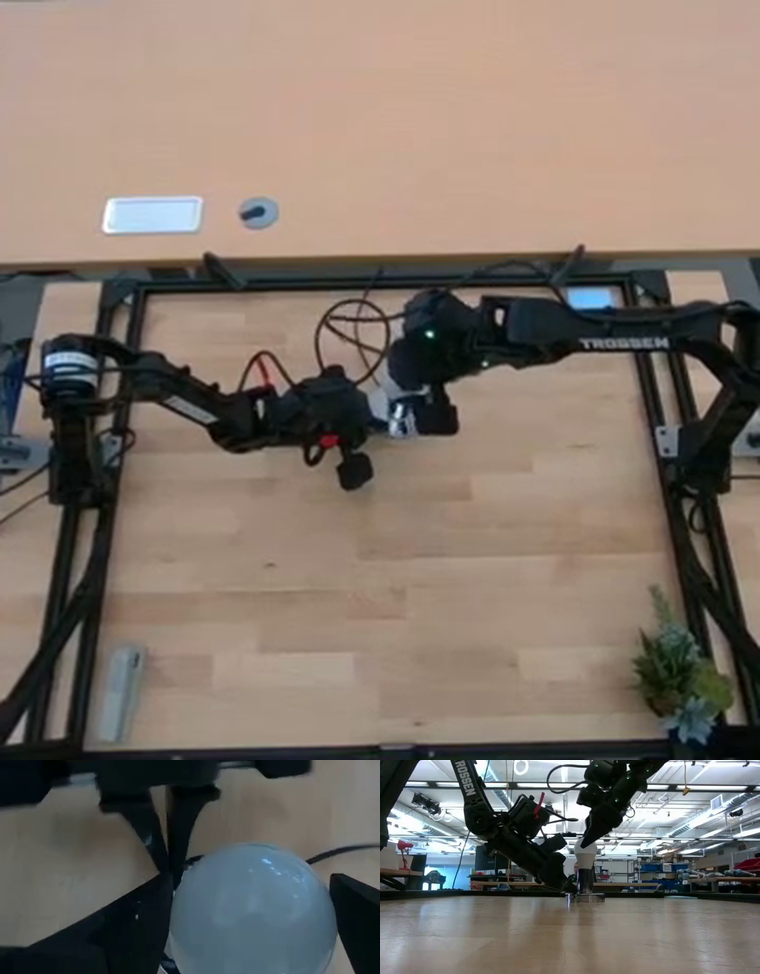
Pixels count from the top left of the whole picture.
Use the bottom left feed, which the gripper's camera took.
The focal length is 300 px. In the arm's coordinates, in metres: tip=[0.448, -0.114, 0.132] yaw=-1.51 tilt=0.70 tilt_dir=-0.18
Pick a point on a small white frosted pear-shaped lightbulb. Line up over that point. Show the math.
Small white frosted pear-shaped lightbulb: pixel (252, 913)
Going straight down, the gripper lands at: (251, 881)
Error right in the picture ≈ -0.004 m
Error up in the picture ≈ -0.012 m
Picture right, in the arm's axes = (cos(yaw), sin(yaw)) = (cos(-1.51), sin(-1.51)) = (0.061, -0.998)
Picture up, in the arm's axes = (-sin(yaw), cos(yaw)) = (0.998, 0.061)
Move = error right × picture right + error up × picture up = -0.004 × (0.061, -0.998) + (-0.012) × (0.998, 0.061) = (-0.012, 0.003) m
Target = tip + move = (0.448, -0.114) + (-0.012, 0.003) = (0.436, -0.111) m
Length of the move = √((-0.012)² + 0.003²) = 0.012 m
Already lined up (within 0.02 m)? 0.012 < 0.02, so yes
